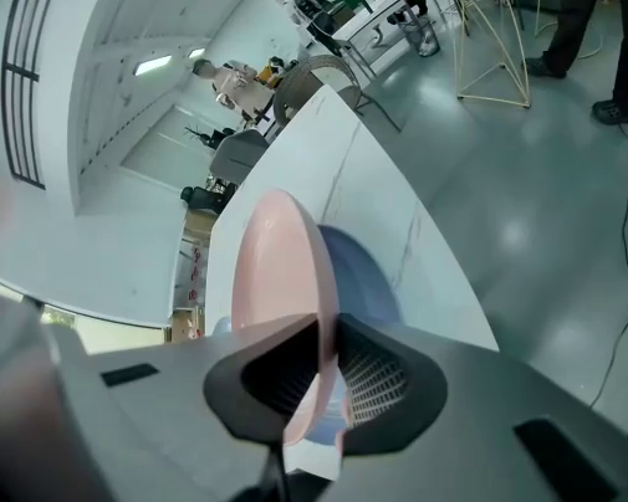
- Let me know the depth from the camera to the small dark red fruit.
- I can't answer that: there isn't a small dark red fruit in the photo.
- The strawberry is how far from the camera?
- I don't see a strawberry.
